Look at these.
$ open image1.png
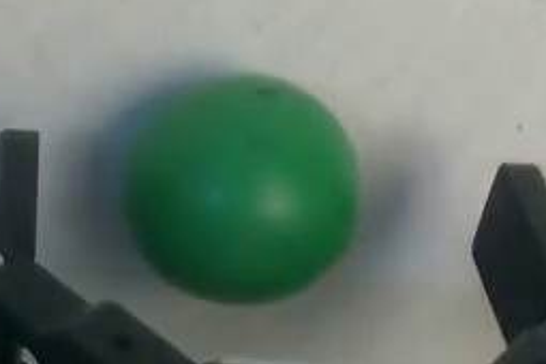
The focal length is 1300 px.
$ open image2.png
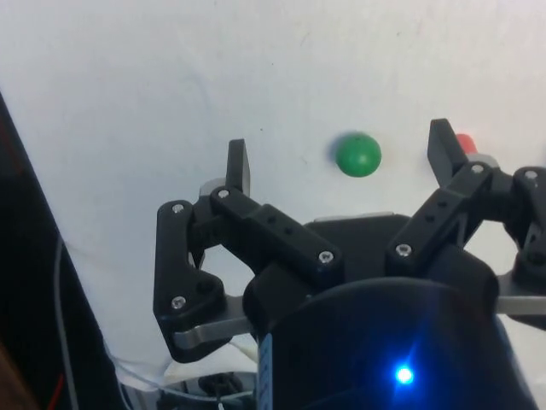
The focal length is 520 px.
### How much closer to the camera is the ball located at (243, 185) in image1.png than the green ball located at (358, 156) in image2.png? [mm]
266

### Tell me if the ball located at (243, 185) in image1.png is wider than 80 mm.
No

